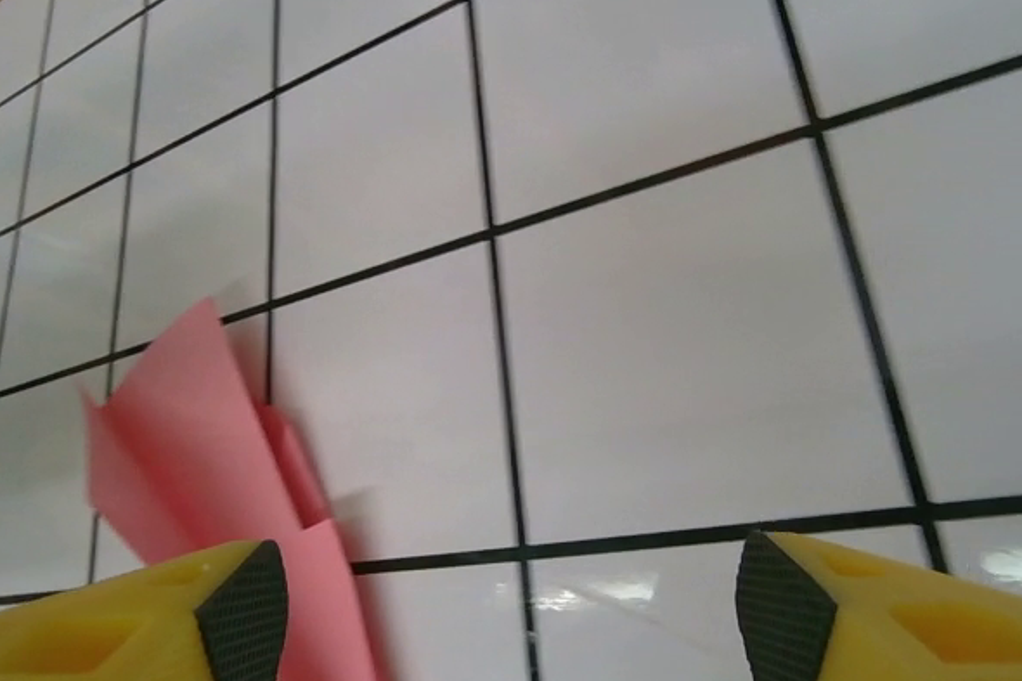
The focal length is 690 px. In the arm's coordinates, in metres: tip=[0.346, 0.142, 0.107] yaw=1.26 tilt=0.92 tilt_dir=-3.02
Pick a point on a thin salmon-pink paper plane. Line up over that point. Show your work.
Thin salmon-pink paper plane: at (198, 468)
Spot straight below the gripper: (693, 566)
Gap right in the picture ≈ -0.183 m
Gap up in the picture ≈ 0.038 m
Picture right, in the arm's axes = (cos(yaw), sin(yaw)) = (cos(1.26), sin(1.26)) = (0.306, 0.952)
Picture up, in the arm's axes = (-sin(yaw), cos(yaw)) = (-0.952, 0.306)
Move = gap right × picture right + gap up × picture up = -0.183 × (0.306, 0.952) + 0.038 × (-0.952, 0.306) = (-0.092, -0.163) m
Goal = tip + move = (0.346, 0.142) + (-0.092, -0.163) = (0.254, -0.021) m
Distance to move = √((-0.092)² + (-0.163)²) = 0.187 m
Lined up before the move (within 0.02 m)? 0.187 ≥ 0.02, so no
